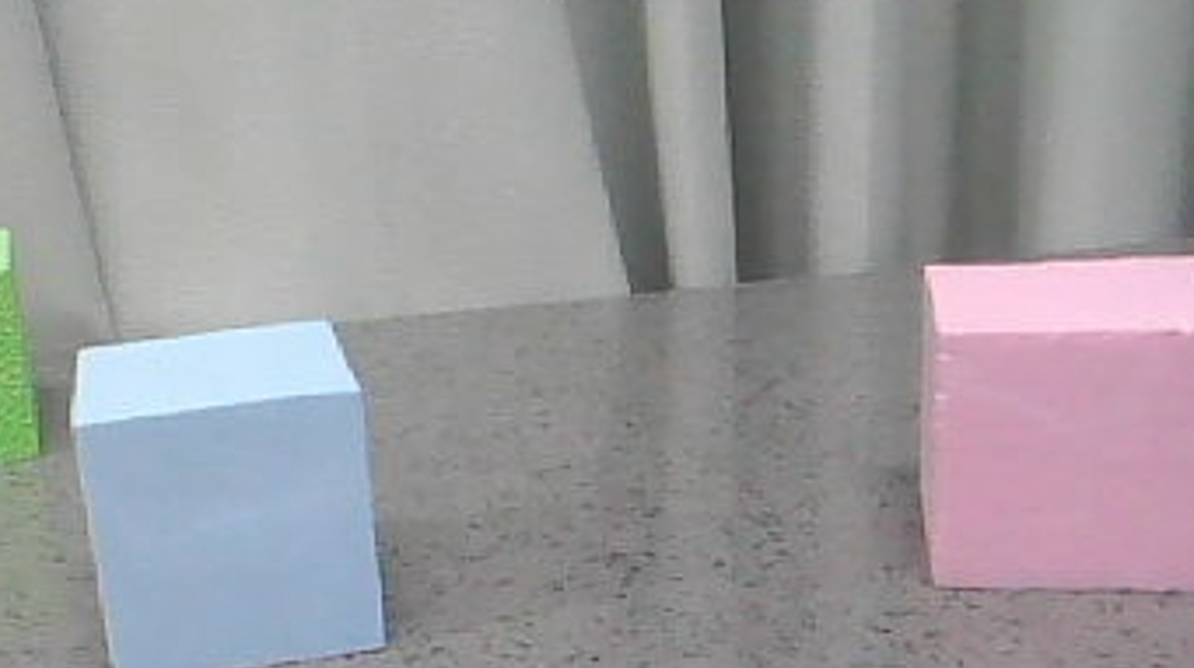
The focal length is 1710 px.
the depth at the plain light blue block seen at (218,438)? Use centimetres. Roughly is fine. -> ~36 centimetres
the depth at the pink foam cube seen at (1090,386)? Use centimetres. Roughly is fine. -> ~36 centimetres
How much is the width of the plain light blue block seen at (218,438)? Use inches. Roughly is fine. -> ~2 inches
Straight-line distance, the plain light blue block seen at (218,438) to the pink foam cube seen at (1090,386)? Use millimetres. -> ~183 millimetres
